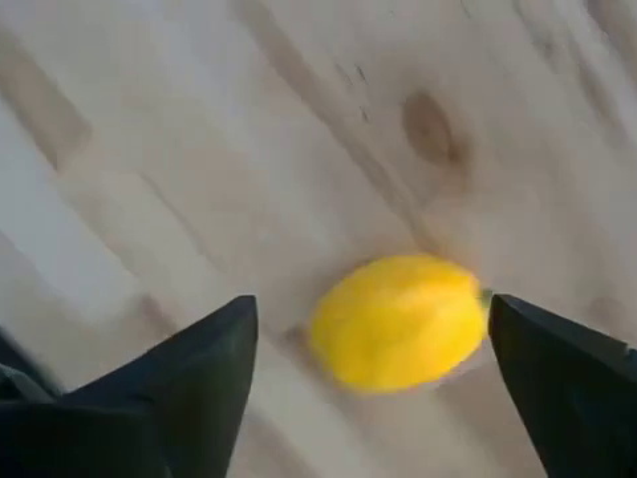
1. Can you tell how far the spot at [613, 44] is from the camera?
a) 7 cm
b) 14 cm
b
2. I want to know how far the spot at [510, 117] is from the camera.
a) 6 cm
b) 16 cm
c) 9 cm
b
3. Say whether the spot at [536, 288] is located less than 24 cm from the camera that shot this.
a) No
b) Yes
b
